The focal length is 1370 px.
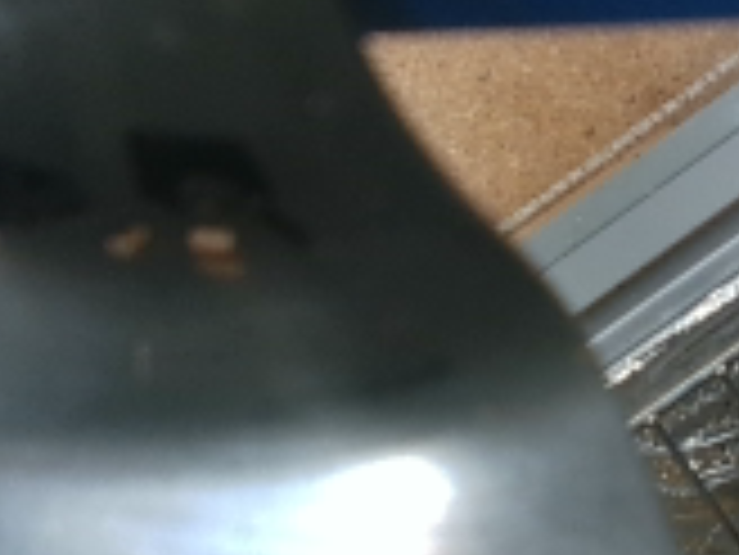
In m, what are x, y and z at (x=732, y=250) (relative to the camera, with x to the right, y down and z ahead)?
(0.087, -0.007, 0.326)

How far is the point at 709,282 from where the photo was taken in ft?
1.068

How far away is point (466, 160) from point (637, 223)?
7.6 cm

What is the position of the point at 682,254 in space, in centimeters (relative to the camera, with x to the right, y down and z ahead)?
(7.6, -0.6, 33.2)

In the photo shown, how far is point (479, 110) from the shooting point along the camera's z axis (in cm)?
39.5

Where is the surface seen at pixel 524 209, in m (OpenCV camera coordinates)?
(0.045, -0.020, 0.403)

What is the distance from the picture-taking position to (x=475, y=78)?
39.2cm

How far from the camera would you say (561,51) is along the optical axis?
0.391m

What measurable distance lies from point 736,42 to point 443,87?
8.6 cm

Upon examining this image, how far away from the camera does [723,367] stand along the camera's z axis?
343 mm

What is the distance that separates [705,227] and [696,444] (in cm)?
6.1

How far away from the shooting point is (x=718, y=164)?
1.094ft

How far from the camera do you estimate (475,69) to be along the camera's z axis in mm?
391

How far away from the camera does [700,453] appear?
1.172ft

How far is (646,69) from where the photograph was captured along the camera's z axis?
0.394 meters
